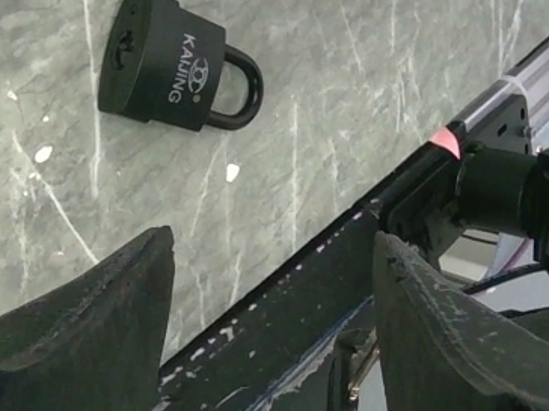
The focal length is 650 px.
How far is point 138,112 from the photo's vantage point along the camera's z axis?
0.932 ft

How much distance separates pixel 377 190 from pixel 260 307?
0.124 metres

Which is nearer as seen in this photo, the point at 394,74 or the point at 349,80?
the point at 349,80

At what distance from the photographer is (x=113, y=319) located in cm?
10.6

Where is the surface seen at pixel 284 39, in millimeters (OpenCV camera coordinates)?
(6, -94, 365)

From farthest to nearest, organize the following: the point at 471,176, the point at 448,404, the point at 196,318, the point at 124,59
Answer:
the point at 471,176
the point at 196,318
the point at 124,59
the point at 448,404

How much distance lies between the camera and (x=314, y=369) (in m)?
0.433

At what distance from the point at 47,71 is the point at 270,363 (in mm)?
224

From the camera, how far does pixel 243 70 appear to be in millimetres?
337

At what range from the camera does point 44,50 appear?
27.6 centimetres

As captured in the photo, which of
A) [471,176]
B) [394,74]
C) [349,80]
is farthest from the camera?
[471,176]

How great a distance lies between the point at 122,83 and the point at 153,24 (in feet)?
0.093

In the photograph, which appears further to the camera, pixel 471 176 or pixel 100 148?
pixel 471 176

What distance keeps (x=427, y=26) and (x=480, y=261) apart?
20.6 centimetres

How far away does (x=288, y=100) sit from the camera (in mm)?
376

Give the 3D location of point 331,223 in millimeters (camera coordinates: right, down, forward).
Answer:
(38, 11, 430)

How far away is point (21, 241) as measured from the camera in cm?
28.8

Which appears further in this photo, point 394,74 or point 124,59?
point 394,74

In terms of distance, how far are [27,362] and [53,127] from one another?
0.225 m

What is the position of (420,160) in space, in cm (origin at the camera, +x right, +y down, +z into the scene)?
(10.8, -3.4, 47.7)

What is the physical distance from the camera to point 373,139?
1.431 ft

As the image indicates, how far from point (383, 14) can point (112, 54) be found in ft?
0.659

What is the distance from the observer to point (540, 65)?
0.572 m
